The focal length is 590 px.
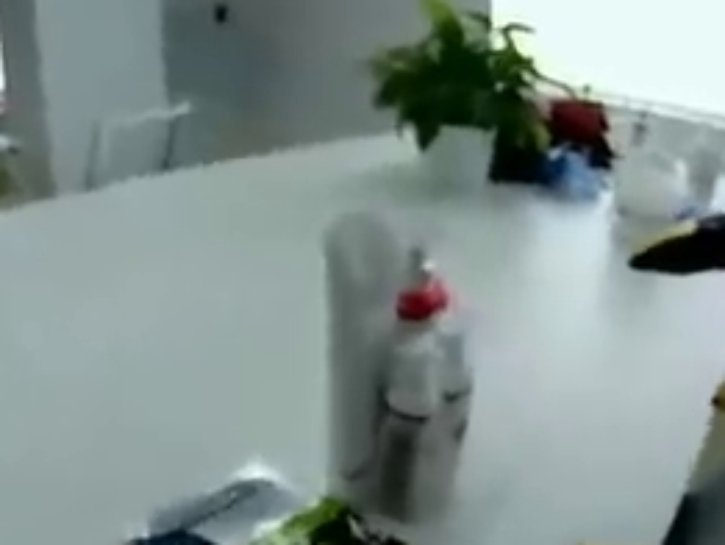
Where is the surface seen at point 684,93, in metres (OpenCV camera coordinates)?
(1.358, -0.722, 2.077)

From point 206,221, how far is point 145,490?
637 mm

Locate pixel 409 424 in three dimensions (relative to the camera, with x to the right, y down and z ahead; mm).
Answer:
(28, 81, 315)

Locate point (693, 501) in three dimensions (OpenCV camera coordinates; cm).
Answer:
(24.9, 15.3, 35.4)

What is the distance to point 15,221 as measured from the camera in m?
0.97

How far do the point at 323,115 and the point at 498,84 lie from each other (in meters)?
2.12

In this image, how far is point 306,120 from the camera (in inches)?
125.15

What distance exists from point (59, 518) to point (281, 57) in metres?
3.12

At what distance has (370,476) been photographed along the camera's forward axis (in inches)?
13.30

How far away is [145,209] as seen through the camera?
39.79 inches

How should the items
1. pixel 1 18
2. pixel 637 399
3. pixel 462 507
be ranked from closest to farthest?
pixel 462 507, pixel 637 399, pixel 1 18

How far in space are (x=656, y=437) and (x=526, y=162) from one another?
86.7 cm

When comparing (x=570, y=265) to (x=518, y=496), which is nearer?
(x=518, y=496)

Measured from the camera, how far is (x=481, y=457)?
0.41 meters

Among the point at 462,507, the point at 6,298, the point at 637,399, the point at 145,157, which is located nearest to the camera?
the point at 462,507

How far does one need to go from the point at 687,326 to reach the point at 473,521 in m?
0.43

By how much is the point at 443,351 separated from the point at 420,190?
85.3 cm

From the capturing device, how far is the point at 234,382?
0.49 m

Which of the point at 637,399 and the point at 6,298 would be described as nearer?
the point at 637,399

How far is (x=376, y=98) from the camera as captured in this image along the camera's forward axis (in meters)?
1.17

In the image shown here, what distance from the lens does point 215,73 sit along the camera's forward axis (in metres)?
3.41

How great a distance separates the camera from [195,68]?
3470mm

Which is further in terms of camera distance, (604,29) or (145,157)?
(604,29)
